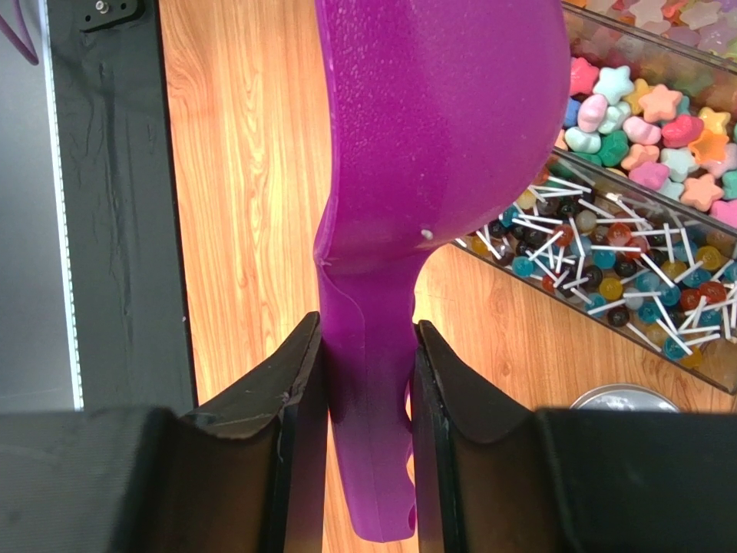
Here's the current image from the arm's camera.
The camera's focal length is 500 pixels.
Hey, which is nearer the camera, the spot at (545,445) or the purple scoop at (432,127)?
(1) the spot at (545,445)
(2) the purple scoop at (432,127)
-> 1
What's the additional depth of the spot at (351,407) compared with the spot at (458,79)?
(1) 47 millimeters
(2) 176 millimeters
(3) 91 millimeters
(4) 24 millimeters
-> 1
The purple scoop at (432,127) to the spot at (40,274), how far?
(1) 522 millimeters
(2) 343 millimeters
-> 1
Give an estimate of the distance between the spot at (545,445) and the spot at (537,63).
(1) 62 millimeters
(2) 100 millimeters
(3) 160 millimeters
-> 1
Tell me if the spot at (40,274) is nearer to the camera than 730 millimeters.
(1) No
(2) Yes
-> 2
